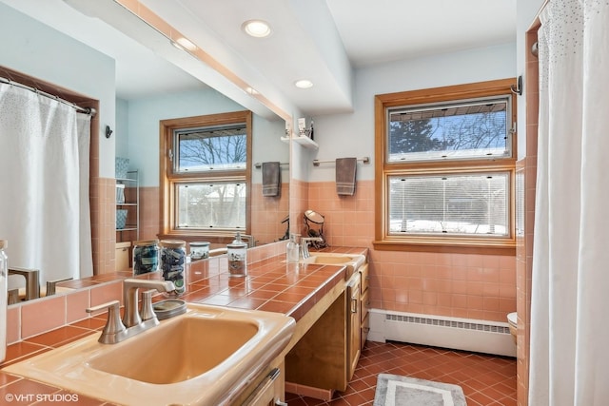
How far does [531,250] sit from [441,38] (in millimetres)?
1892

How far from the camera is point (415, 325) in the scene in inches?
114

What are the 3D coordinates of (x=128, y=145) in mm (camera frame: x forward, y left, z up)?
(1284, 699, 227)

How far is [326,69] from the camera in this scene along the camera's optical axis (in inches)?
87.7

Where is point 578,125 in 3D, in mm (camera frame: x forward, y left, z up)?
(1074, -911, 260)

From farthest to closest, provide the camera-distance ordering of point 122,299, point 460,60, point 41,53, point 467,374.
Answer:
point 460,60, point 467,374, point 122,299, point 41,53

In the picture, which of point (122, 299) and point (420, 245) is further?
point (420, 245)

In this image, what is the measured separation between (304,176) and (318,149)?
31 cm

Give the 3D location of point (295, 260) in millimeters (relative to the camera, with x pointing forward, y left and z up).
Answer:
(2191, 61, -388)

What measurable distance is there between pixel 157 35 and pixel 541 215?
1.75 meters

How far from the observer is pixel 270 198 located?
2.41 metres

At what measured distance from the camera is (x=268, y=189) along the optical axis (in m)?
2.38

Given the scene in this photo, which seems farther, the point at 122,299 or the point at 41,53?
the point at 122,299

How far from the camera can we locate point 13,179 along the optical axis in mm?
888

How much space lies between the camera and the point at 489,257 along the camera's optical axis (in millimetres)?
2715

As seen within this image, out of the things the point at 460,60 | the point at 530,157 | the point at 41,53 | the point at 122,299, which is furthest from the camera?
the point at 460,60

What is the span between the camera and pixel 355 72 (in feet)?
10.3

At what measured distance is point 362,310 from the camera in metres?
2.63

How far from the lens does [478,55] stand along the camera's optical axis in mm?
2758

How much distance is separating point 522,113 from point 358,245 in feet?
5.87

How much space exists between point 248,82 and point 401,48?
57.5 inches

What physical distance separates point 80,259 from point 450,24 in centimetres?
274

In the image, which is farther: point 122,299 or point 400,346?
point 400,346
